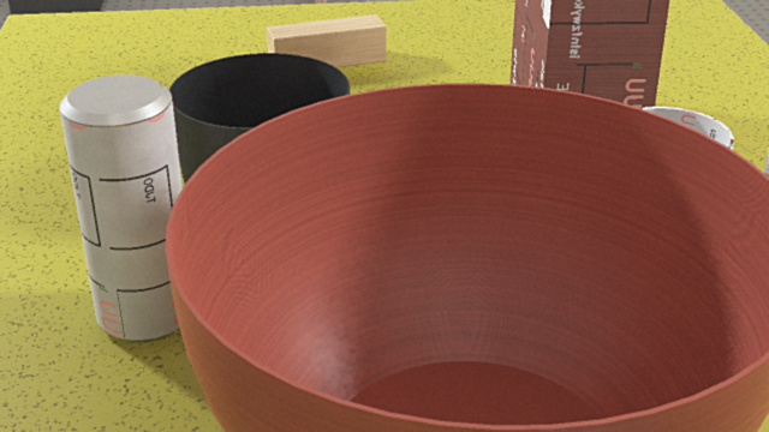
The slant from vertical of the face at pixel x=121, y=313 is 0°.
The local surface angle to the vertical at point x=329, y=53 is 0°.
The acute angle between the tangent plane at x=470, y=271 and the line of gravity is 35°.
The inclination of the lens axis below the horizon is 31°.
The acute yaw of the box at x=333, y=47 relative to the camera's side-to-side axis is 17°.
